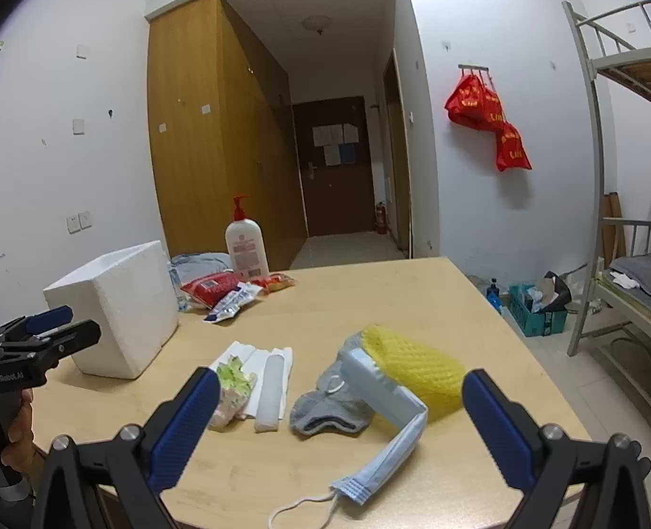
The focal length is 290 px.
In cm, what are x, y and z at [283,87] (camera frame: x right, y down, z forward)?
(-59.2, -239.6, 338.2)

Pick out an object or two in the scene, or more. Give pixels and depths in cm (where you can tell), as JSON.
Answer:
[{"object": "white foam box", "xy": [117, 305], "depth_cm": 32.4}, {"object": "green tissue pack", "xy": [233, 381], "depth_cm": 29.2}, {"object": "lotion pump bottle", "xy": [245, 244], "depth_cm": 61.1}, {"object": "blue face mask", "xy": [397, 452], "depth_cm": 16.9}, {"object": "yellow foam net", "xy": [411, 357]}, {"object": "grey sock", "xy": [330, 405], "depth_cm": 25.8}]

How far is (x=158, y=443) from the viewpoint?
0.196ft

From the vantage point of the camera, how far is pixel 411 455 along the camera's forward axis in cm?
19.9

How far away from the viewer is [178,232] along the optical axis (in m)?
1.907

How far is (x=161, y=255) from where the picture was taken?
0.449 metres

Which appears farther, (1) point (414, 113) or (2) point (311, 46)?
(2) point (311, 46)

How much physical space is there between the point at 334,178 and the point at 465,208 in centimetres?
284.2

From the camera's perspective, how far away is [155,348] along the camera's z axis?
0.396 meters

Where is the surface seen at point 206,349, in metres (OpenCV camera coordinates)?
(-0.185, 0.128, 0.407)

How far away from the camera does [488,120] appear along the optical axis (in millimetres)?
1295

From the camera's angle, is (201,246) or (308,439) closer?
(308,439)

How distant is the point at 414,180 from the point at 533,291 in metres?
1.219

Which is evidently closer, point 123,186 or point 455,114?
point 455,114

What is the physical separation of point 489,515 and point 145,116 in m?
2.424

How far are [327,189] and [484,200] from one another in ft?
9.588

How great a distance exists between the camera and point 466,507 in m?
0.137

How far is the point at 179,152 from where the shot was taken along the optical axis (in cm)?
171.7
